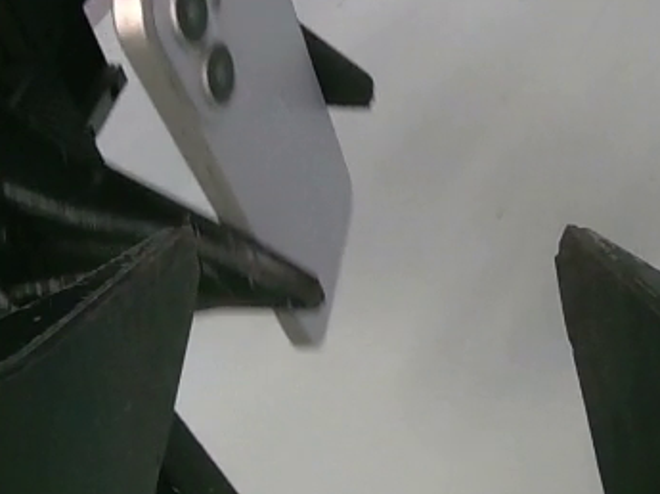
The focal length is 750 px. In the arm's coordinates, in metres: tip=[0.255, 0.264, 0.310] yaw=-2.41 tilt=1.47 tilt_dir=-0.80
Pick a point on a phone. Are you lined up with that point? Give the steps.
Phone: pixel (205, 12)
Going straight down, the gripper lands at: (626, 477)
Gap right in the picture ≈ -0.030 m
Gap up in the picture ≈ 0.054 m
Picture right, in the arm's axes = (cos(yaw), sin(yaw)) = (cos(-2.41), sin(-2.41)) = (-0.744, -0.668)
Picture up, in the arm's axes = (-sin(yaw), cos(yaw)) = (0.668, -0.744)
Move = gap right × picture right + gap up × picture up = -0.030 × (-0.744, -0.668) + 0.054 × (0.668, -0.744) = (0.058, -0.020) m
New position = tip + move = (0.255, 0.264) + (0.058, -0.020) = (0.313, 0.244) m
Distance to move = √(0.058² + (-0.020)²) = 0.061 m
Lined up (within 0.02 m)? 0.061 ≥ 0.02, so no
